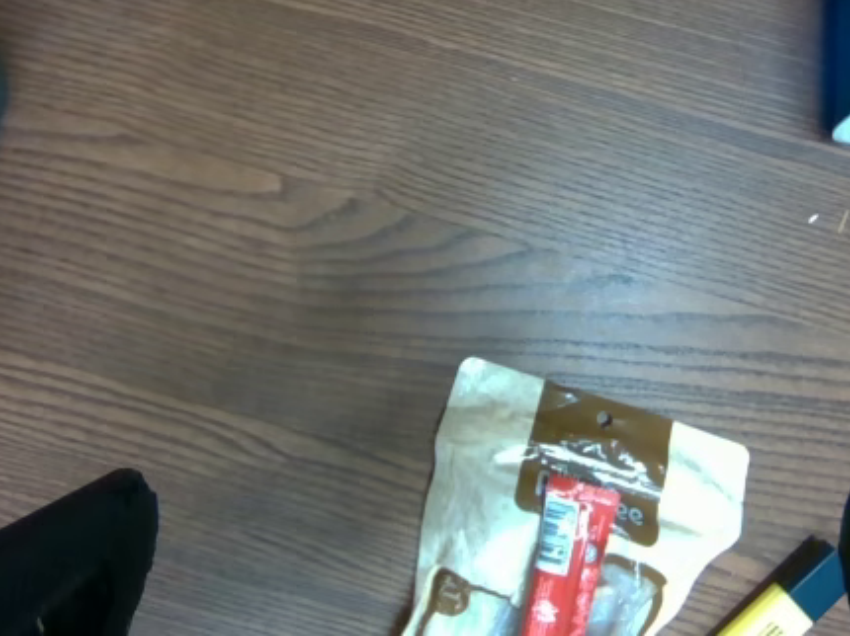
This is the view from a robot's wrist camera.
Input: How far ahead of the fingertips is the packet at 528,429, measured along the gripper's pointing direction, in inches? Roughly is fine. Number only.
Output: 7
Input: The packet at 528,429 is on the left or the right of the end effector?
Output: right
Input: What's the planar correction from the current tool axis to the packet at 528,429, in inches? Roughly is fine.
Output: right 1, down 5
